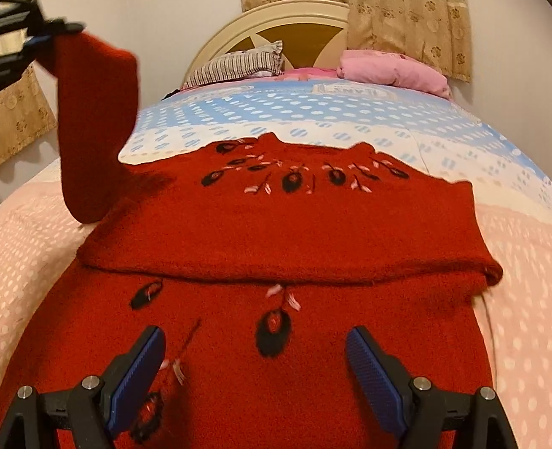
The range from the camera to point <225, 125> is 51.0 cm.
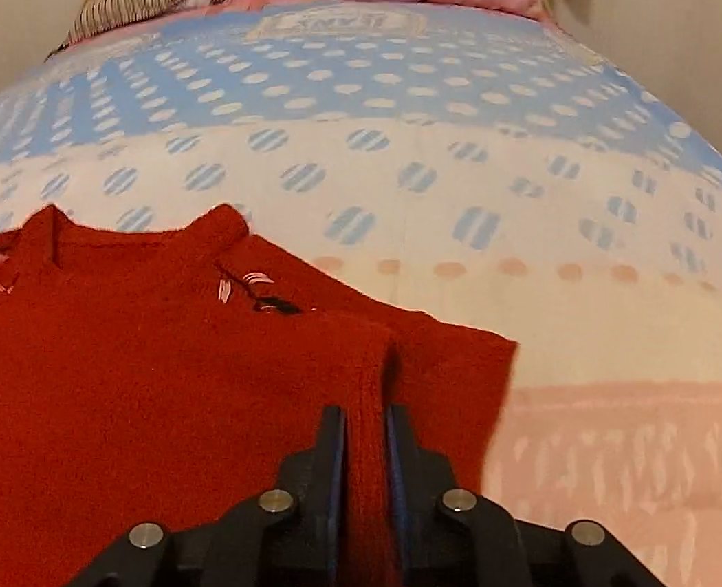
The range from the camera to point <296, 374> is 15.3 cm.
